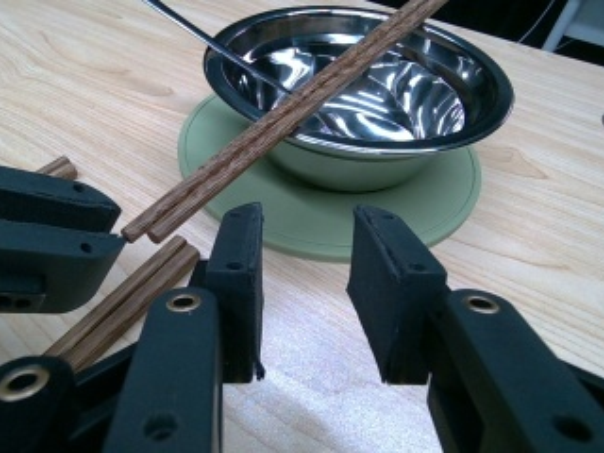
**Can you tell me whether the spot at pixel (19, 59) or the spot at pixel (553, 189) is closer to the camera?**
The closer one is the spot at pixel (553, 189).

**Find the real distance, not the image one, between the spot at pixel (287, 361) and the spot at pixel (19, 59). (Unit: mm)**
Estimated: 280 mm.

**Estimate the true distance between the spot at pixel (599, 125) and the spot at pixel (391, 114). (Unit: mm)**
I get 150 mm.

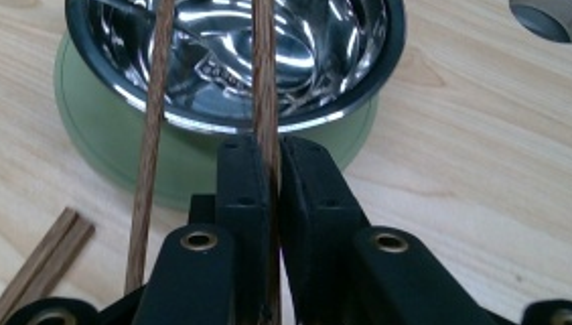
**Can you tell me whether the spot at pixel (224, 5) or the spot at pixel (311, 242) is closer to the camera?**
The closer one is the spot at pixel (311, 242).

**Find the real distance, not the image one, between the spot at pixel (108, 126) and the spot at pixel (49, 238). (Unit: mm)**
Estimated: 56 mm.

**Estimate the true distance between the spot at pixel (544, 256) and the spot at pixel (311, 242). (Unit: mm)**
I get 170 mm.

